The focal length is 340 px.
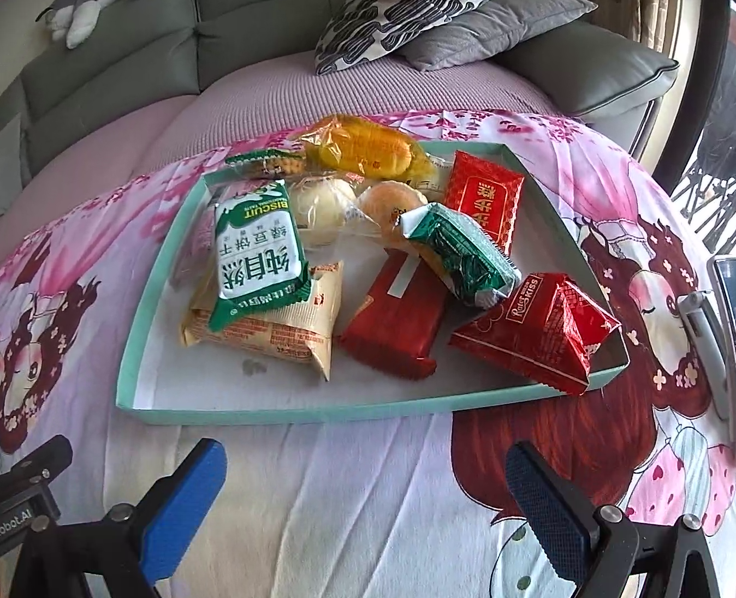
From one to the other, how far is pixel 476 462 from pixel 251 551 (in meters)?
0.124

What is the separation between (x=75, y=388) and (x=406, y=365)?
26.1 cm

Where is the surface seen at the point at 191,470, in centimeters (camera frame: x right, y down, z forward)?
(-5.1, 4.8, 7.8)

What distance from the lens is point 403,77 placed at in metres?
0.450

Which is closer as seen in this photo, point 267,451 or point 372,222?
point 267,451

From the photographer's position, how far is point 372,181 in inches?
9.85

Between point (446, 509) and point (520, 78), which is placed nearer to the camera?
point (446, 509)

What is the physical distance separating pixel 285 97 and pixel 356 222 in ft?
1.232

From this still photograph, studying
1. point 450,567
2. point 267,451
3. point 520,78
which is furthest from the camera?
point 520,78

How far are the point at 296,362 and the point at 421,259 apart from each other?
0.295 feet

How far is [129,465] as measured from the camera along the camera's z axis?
15.3 cm

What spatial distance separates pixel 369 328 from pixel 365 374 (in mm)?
28

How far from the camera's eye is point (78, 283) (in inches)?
10.30

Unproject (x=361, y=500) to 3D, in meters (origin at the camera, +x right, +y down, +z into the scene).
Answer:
(-0.003, 0.096, 0.141)

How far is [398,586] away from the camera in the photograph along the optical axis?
112mm

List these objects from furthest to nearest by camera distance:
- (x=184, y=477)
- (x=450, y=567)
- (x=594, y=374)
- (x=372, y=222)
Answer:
(x=372, y=222), (x=594, y=374), (x=450, y=567), (x=184, y=477)

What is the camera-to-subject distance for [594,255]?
8.78 inches

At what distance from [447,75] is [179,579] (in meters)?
0.669

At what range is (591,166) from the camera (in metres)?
0.302

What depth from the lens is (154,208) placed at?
314mm

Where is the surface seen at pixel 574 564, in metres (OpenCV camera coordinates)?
(0.051, 0.061, 0.049)

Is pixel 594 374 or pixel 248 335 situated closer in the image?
pixel 594 374

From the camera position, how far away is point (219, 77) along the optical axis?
2.446 ft
